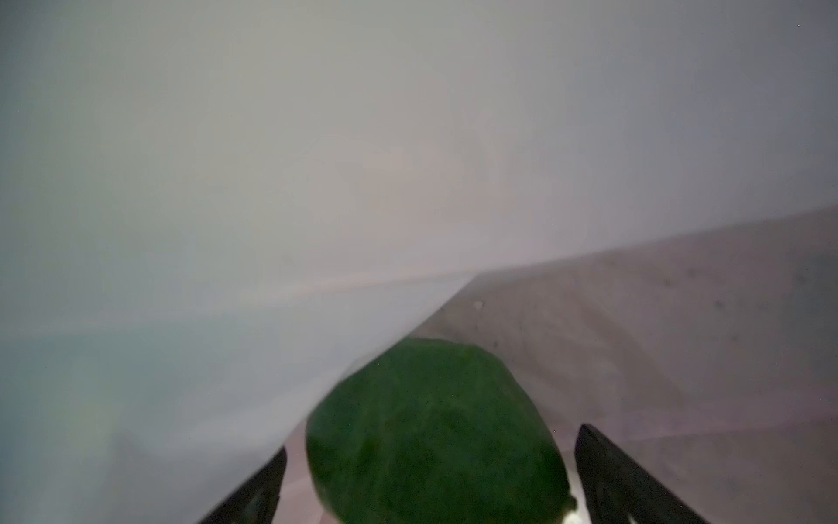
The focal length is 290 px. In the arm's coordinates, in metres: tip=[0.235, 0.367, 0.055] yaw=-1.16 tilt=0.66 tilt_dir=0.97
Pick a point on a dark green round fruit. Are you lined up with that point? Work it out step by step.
Dark green round fruit: at (429, 439)
Going straight down, the gripper lands at: (422, 442)
Offset right in the picture ≈ 0.006 m
Offset up in the picture ≈ 0.006 m
Picture right, in the arm's axes = (cos(yaw), sin(yaw)) = (cos(-1.16), sin(-1.16)) = (0.399, -0.917)
Picture up, in the arm's axes = (-sin(yaw), cos(yaw)) = (0.917, 0.399)
Move = offset right × picture right + offset up × picture up = 0.006 × (0.399, -0.917) + 0.006 × (0.917, 0.399) = (0.008, -0.003) m
New position = tip + move = (0.235, 0.367) + (0.008, -0.003) = (0.243, 0.364) m
Distance to move = √(0.008² + (-0.003)²) = 0.009 m
Lined up (within 0.02 m)? 0.009 < 0.02, so yes
